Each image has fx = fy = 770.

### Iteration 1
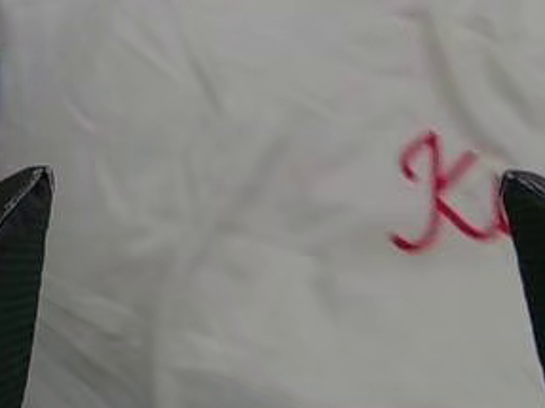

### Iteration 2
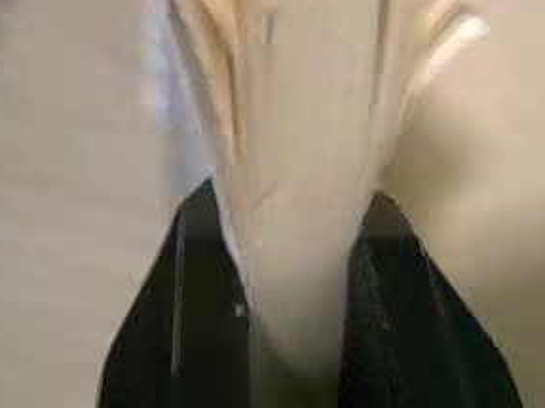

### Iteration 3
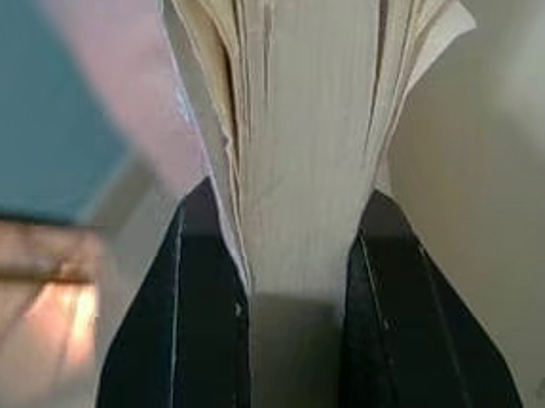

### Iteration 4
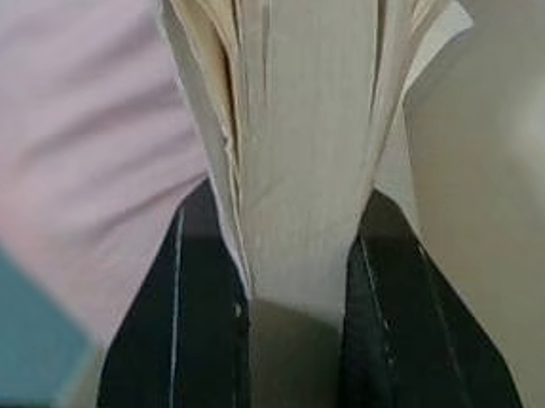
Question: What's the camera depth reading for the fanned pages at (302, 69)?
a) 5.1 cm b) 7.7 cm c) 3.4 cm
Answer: b

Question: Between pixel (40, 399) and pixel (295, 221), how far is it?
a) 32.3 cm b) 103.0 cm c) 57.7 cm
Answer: b

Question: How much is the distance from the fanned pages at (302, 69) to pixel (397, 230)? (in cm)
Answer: 2.1 cm.

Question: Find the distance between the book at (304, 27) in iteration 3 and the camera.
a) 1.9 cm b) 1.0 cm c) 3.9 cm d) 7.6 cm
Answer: d

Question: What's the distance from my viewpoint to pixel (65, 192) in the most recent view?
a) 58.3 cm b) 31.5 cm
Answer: b

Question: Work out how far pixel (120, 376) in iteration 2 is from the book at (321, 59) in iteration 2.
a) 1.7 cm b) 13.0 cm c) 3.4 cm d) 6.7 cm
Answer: c

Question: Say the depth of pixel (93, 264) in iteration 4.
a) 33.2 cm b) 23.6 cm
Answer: a

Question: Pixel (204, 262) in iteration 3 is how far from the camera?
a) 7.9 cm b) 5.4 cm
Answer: a

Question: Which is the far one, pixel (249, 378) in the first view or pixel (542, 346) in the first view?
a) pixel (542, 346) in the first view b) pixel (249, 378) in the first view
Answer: b

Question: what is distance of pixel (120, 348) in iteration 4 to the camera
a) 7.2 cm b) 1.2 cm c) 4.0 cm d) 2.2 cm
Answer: a

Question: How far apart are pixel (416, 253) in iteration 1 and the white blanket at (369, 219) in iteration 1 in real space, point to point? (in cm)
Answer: 1.8 cm.

